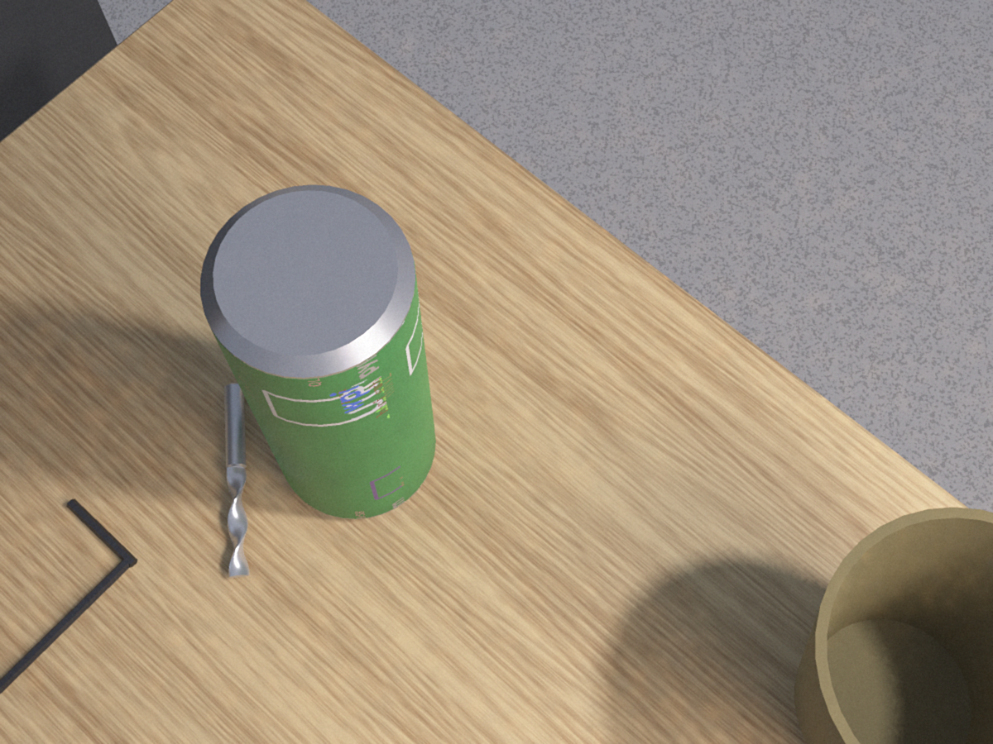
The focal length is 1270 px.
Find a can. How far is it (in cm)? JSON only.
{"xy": [326, 344], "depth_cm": 30.2}
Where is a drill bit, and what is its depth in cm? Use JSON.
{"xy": [236, 475], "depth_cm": 42.4}
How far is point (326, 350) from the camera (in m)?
0.301
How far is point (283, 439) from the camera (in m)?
0.354
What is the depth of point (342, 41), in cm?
49.6
